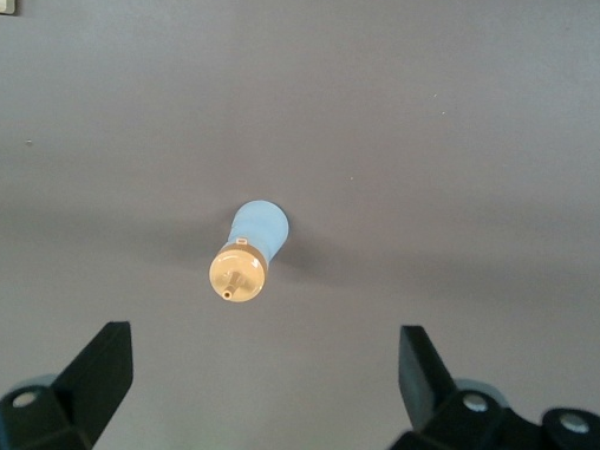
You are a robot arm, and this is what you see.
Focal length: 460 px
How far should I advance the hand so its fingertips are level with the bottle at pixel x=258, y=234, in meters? 0.310 meters
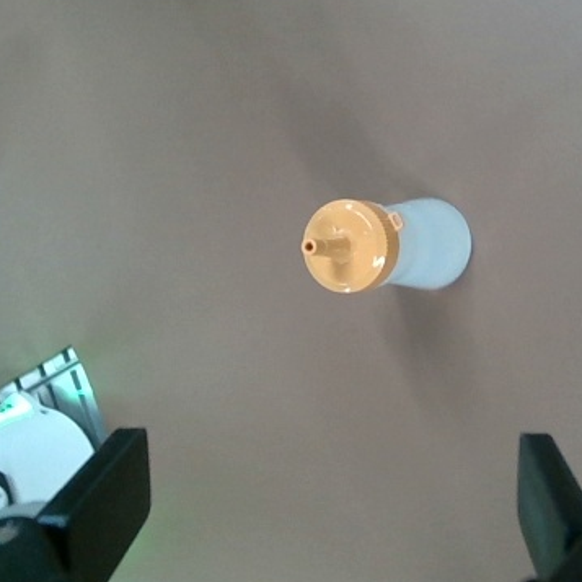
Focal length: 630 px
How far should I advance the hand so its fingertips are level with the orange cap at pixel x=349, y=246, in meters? 0.191 meters
